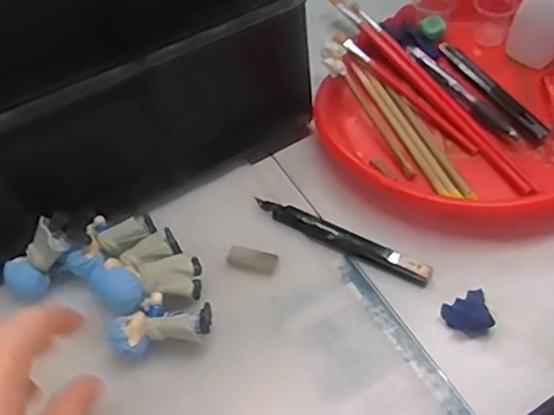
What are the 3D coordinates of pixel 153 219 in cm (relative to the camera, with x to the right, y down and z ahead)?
(-8.9, 0.9, 44.4)

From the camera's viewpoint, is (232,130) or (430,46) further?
(430,46)

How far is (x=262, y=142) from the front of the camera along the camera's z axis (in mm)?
483

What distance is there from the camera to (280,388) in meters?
0.366

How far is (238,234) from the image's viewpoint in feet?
1.415

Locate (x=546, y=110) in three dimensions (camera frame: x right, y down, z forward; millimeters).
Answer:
(220, -79, 470)

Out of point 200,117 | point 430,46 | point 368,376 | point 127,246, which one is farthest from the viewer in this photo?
point 430,46

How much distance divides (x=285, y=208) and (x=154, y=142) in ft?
0.346

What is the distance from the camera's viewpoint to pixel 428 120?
1.581ft

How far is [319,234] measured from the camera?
43.2cm

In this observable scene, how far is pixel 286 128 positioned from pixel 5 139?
0.669 ft

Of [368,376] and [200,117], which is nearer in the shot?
[368,376]

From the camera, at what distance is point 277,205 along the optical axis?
17.59 inches

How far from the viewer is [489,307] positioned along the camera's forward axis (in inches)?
15.08

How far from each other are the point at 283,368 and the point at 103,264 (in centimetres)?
14.2

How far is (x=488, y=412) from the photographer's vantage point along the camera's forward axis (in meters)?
0.348

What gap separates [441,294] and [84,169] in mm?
264

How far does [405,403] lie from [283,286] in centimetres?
11.2

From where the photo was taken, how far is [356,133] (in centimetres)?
48.6

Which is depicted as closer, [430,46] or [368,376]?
[368,376]

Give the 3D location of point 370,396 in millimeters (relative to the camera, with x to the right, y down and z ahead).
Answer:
(58, 118, 361)

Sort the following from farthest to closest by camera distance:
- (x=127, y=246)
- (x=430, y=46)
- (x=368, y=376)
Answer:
(x=430, y=46) > (x=127, y=246) > (x=368, y=376)

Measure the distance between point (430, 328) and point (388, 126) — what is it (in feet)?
0.585
